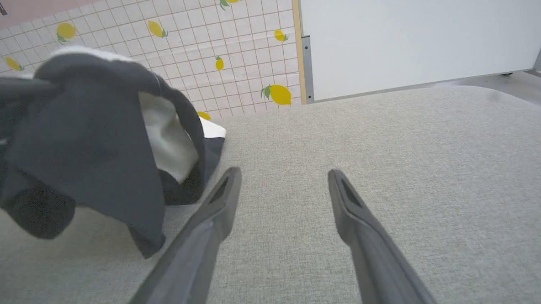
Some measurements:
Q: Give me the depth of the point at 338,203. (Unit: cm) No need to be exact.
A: 9 cm.
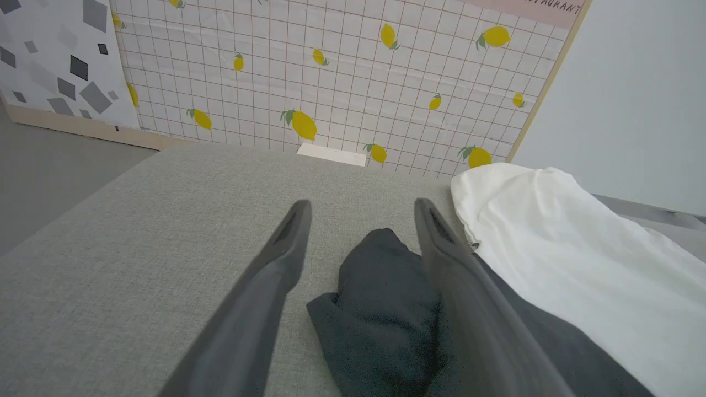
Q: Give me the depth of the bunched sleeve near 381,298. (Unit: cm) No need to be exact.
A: 20 cm.
